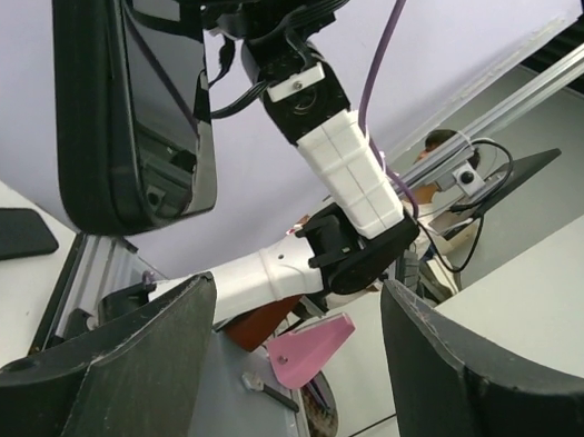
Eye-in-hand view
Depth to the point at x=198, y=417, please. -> Looks like 673 millimeters.
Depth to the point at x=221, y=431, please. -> Looks like 694 millimeters.
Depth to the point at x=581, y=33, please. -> Looks like 2785 millimeters.
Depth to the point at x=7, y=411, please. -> Looks like 52 millimeters.
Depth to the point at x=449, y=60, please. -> Looks like 784 millimeters.
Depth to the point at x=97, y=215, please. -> Looks like 99 millimeters.
